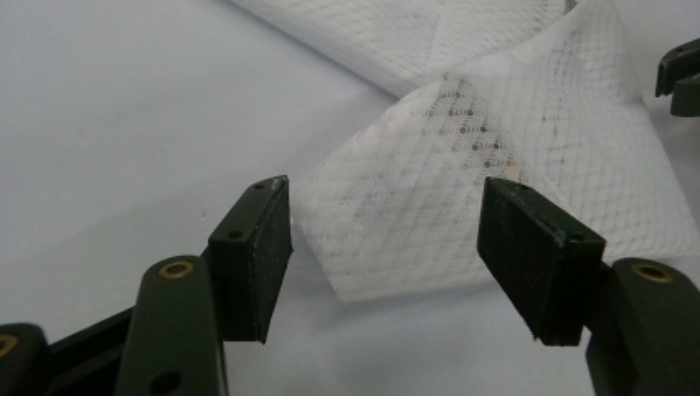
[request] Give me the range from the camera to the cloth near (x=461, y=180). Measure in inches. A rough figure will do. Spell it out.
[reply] six inches
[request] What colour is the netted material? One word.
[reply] White
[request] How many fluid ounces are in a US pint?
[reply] There are 16 US fluid ounces in a US pint.
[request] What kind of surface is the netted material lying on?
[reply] A plain, pale, smooth surface
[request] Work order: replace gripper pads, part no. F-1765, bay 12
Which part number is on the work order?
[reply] F-1765
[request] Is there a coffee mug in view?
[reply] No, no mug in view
